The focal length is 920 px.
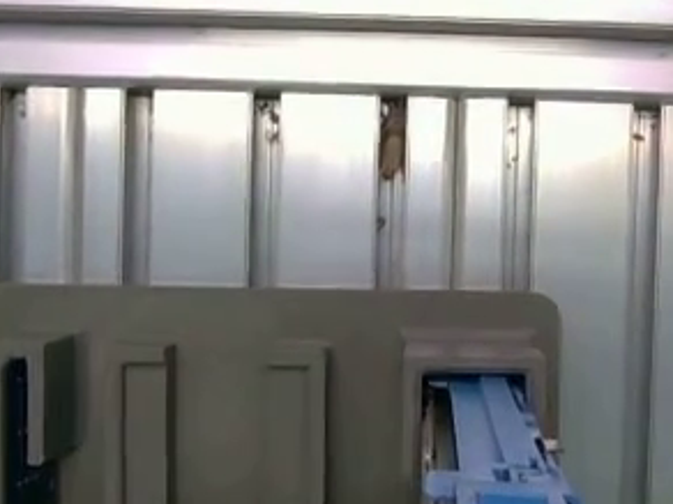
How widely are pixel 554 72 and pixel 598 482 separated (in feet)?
0.427

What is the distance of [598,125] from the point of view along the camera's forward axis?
280 millimetres

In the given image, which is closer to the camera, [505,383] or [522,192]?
[505,383]

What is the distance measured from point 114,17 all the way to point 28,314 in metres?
0.096

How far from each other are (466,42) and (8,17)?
0.473 feet

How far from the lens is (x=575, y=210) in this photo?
0.282m

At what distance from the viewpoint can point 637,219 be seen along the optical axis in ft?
0.924

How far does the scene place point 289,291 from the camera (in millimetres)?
282

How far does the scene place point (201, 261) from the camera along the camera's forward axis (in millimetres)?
294

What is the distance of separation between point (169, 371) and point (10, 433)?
46 mm

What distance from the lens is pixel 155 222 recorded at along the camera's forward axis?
295 millimetres

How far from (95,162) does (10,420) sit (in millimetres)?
82

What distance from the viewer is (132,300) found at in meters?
0.287

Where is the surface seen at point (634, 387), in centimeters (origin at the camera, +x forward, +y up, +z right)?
(28.2, -4.3, 9.5)

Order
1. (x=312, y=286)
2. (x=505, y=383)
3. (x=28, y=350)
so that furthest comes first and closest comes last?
(x=312, y=286), (x=28, y=350), (x=505, y=383)

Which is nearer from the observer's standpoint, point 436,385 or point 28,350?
point 436,385

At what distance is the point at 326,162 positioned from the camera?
0.289 m

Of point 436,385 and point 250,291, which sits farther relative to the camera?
point 250,291

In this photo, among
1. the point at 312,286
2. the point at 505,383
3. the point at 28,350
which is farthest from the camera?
the point at 312,286

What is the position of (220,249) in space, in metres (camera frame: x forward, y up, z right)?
(0.293, 0.001, -0.036)

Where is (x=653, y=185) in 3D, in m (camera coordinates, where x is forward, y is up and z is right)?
(0.282, 0.021, 0.101)

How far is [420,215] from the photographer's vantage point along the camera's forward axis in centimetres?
28.7

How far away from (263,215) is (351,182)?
3.0 centimetres
